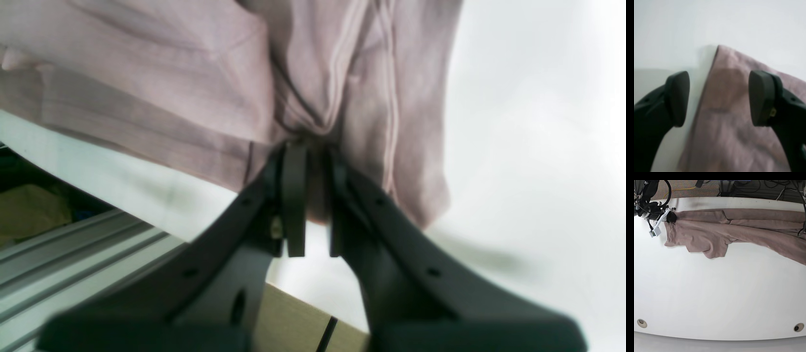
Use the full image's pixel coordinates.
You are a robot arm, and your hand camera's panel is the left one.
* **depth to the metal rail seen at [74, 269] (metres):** 0.219
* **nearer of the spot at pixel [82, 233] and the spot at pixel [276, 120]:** spot at pixel [276, 120]
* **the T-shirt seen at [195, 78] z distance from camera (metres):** 0.132
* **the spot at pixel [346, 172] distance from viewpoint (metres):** 0.099
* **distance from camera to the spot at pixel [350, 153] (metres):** 0.117
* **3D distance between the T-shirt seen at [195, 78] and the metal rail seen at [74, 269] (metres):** 0.207
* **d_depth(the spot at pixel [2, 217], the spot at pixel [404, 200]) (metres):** 0.576
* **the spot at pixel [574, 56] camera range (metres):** 0.095
